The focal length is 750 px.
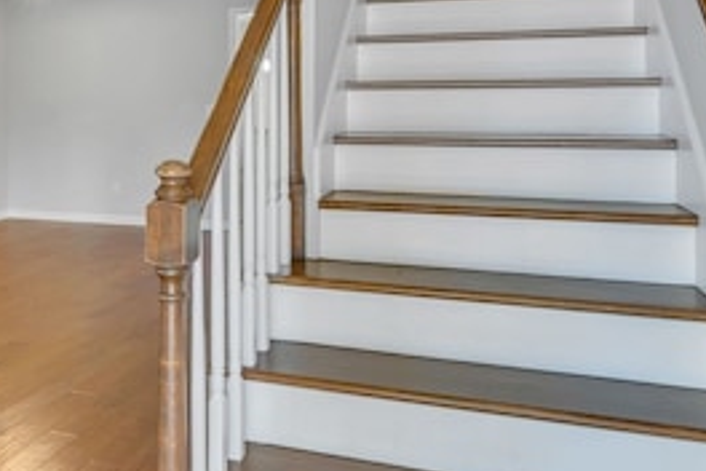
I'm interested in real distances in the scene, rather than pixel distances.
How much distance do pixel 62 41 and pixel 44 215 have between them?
71.2 inches

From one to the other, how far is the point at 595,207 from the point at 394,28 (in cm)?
108

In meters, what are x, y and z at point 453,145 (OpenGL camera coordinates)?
(0.29, 0.28, -2.38)

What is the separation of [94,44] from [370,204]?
570 cm

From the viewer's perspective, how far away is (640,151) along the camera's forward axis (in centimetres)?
228

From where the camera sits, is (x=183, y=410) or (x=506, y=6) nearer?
(x=183, y=410)

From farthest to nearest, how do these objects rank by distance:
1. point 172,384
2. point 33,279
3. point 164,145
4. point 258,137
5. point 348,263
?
point 164,145, point 33,279, point 348,263, point 258,137, point 172,384

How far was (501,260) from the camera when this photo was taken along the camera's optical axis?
7.17 feet

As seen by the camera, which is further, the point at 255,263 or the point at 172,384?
the point at 255,263

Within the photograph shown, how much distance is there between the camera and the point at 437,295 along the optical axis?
1959mm

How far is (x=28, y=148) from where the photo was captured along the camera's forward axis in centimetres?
723

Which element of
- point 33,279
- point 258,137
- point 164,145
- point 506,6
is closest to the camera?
point 258,137

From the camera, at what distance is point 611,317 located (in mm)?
1911

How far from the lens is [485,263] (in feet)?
7.20

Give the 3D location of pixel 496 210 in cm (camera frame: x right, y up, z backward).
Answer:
(37, 8, -216)

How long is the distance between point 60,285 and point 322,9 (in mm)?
3219

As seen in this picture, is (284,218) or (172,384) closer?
(172,384)

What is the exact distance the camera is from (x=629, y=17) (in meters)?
2.72

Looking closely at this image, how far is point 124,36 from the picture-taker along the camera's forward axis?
692cm

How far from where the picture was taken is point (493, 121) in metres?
2.56

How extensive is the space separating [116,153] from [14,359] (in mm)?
4024

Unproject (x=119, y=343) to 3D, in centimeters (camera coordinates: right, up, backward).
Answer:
(-118, -54, -369)

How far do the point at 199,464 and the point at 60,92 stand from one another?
639 centimetres
